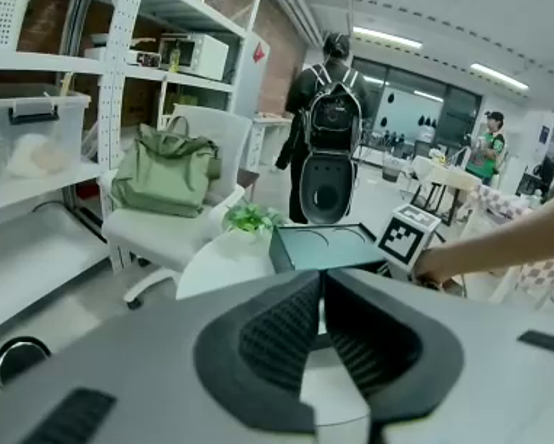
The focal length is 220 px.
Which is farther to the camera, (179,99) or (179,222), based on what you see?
(179,99)

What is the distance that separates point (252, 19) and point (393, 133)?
356.3cm

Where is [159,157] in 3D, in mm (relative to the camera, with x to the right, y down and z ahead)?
(-558, -271, 965)

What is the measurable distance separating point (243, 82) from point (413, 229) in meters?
1.758

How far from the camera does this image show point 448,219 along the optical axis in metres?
2.318

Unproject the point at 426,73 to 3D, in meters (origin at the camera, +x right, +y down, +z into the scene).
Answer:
(2.878, -2.776, 2.952)

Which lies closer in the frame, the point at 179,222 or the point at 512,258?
the point at 512,258

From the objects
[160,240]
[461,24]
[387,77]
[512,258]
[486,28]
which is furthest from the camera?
[387,77]

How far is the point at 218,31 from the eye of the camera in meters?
1.248

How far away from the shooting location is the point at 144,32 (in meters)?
1.073

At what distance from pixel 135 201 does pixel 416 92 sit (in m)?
4.652

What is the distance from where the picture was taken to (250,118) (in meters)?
1.932

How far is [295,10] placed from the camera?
2.251 metres

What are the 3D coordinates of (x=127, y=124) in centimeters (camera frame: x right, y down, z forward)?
(-113.3, -63.8, 139.9)

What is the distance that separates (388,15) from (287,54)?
1.863 meters

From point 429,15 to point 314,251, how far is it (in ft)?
12.143

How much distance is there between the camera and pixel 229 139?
98.4 cm

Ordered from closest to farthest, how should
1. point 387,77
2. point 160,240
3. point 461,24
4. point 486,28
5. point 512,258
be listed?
1. point 512,258
2. point 160,240
3. point 486,28
4. point 461,24
5. point 387,77

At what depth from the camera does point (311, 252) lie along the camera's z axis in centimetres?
44.5

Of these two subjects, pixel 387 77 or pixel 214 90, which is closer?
pixel 214 90

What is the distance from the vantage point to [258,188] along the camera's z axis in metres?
2.387

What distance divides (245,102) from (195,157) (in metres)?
1.021

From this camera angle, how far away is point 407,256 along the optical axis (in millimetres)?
264
